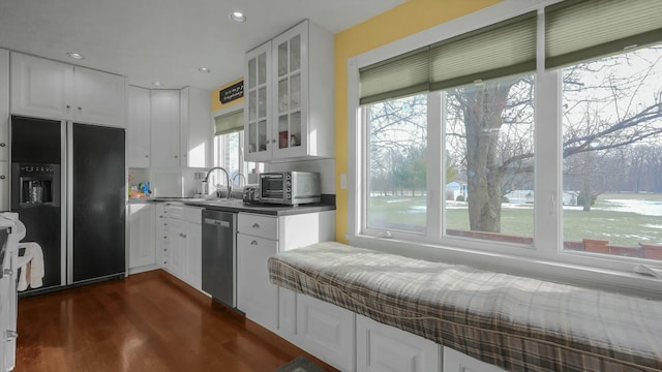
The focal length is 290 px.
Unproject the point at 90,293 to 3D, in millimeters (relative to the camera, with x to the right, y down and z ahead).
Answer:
(-2524, 1134, 3039)

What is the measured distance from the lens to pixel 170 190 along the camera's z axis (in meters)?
4.30

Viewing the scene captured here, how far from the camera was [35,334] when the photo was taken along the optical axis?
222 cm

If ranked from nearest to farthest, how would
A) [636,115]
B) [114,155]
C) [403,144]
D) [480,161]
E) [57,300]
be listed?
1. [636,115]
2. [480,161]
3. [403,144]
4. [57,300]
5. [114,155]

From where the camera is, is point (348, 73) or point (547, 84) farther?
point (348, 73)

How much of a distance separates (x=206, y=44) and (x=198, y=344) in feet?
8.59

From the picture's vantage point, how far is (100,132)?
336 cm

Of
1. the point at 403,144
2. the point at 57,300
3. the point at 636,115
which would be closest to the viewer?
the point at 636,115

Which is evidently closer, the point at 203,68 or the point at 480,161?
the point at 480,161

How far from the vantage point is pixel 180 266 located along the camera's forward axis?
3.27 metres

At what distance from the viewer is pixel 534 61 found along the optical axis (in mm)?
1626

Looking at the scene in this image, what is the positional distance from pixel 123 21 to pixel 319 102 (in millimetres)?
1725

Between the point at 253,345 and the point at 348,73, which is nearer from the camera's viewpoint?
the point at 253,345

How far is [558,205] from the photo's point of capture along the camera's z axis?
1.60 meters

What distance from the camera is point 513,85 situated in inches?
70.1

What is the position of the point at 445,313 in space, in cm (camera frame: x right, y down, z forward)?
(48, 53, 120)

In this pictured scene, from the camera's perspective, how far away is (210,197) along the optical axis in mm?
4098

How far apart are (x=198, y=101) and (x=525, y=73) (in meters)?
3.90

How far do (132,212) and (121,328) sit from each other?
5.80 ft

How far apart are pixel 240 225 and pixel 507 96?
2.15 m

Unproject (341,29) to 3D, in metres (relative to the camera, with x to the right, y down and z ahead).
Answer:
(0.09, -1.36, 2.52)

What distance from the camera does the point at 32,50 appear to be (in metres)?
2.88

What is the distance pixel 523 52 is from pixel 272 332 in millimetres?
2517
